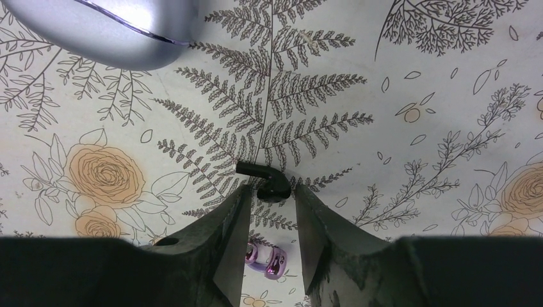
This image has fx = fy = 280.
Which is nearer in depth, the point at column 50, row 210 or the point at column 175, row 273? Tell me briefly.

The point at column 175, row 273, it seems.

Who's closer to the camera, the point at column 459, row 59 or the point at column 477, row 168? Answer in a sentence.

The point at column 459, row 59 is closer to the camera.

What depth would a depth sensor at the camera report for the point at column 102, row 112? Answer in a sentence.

I'd say 13.0 centimetres.

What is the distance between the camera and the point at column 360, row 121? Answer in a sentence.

It's about 13.3 centimetres away.

